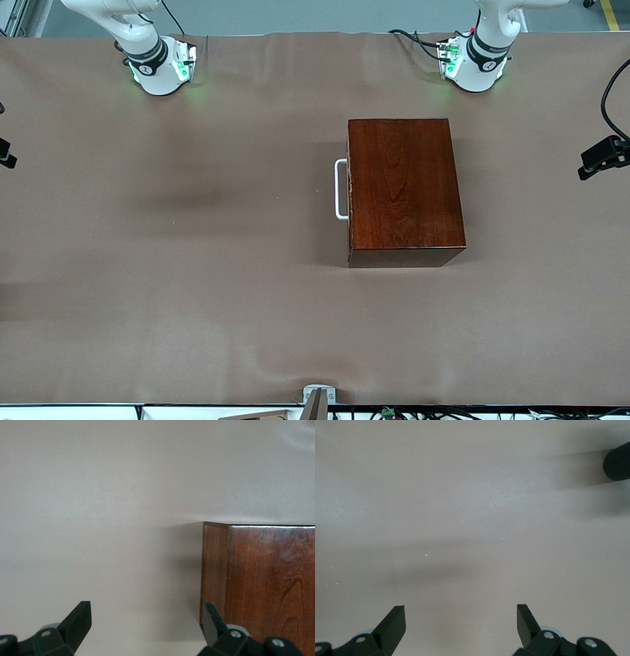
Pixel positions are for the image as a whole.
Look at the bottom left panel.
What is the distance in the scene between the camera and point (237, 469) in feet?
1.908

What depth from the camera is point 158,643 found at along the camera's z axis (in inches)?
25.48

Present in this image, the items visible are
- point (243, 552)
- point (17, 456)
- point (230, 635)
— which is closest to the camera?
point (230, 635)

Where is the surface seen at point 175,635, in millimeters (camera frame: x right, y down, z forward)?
(56, 327, 645)

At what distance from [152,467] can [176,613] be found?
47.3cm

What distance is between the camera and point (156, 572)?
2.022 ft

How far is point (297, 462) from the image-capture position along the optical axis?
22.97 inches

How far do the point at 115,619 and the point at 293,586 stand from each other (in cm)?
51.7

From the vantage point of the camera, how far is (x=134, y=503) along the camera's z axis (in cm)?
58.8

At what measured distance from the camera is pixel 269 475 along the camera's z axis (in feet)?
1.923

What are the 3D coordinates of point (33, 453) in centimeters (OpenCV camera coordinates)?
(-37.3, -25.8, 56.3)

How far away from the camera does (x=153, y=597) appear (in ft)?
2.055

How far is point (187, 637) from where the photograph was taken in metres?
0.647

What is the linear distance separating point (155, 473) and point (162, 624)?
1.614 ft

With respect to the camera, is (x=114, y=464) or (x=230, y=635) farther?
(x=114, y=464)

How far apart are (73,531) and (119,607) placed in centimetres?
28.5

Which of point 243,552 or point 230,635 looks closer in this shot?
point 230,635
